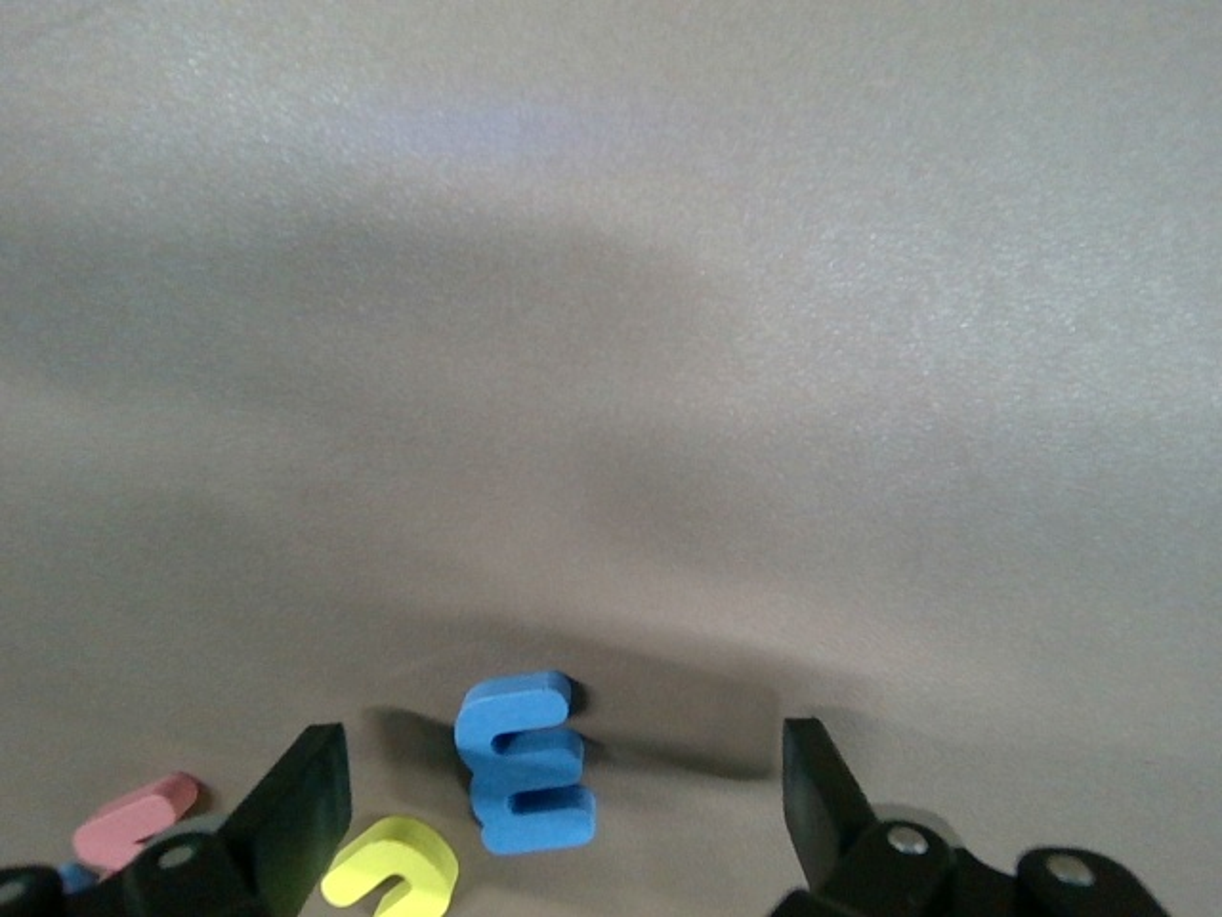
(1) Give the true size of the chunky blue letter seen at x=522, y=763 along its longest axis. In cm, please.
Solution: The object referred to as the chunky blue letter seen at x=522, y=763 is roughly 3.7 cm long.
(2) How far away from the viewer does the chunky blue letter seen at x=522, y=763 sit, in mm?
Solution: In camera coordinates, the chunky blue letter seen at x=522, y=763 has a depth of 147 mm.
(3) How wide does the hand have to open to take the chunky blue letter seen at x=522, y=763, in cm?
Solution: The span of the chunky blue letter seen at x=522, y=763 from edge to edge is 2.3 cm.
